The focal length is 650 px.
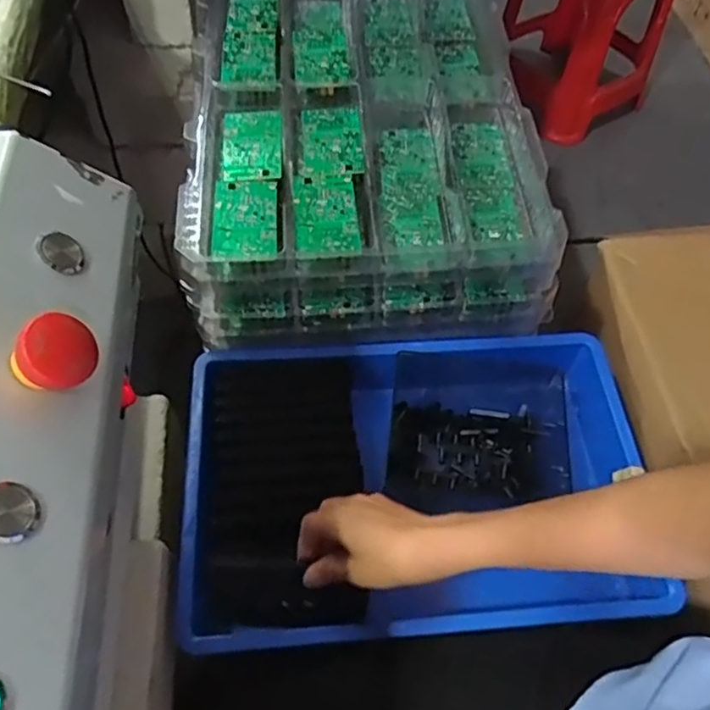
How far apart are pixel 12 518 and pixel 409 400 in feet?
1.757

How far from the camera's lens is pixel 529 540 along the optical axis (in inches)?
17.11

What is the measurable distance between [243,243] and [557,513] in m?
0.363

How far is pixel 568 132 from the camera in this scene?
5.488 feet

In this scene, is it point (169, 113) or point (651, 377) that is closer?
point (651, 377)

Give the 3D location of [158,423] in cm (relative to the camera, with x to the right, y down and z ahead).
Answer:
(-21.4, 7.4, 70.5)

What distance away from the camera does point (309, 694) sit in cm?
62.5

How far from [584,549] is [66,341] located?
0.344m

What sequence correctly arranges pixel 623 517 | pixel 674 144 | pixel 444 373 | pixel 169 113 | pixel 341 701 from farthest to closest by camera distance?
pixel 674 144 → pixel 169 113 → pixel 444 373 → pixel 341 701 → pixel 623 517

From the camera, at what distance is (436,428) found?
27.24 inches

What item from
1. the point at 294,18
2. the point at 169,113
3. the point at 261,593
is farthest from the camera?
the point at 169,113

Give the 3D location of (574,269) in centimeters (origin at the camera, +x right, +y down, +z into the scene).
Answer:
(45.2, -17.6, 132.3)

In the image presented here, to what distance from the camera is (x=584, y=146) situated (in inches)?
62.90

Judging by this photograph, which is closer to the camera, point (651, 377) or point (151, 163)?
point (651, 377)

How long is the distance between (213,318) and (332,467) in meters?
0.189

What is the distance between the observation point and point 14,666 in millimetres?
208

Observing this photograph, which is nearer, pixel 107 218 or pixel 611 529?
pixel 107 218

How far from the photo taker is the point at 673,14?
67.79 inches

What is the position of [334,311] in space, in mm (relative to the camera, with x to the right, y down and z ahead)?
(-21, -44, 656)

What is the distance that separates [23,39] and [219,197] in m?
0.235

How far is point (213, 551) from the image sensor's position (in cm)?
56.5

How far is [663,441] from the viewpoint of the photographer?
827 mm

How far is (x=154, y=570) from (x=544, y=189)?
500 millimetres
